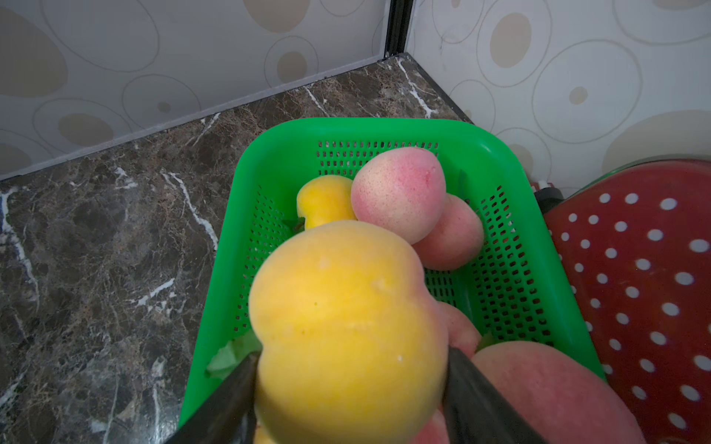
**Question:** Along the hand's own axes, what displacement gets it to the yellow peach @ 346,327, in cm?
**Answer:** 0.3 cm to the left, 2.8 cm up and 1.0 cm back from the fingertips.

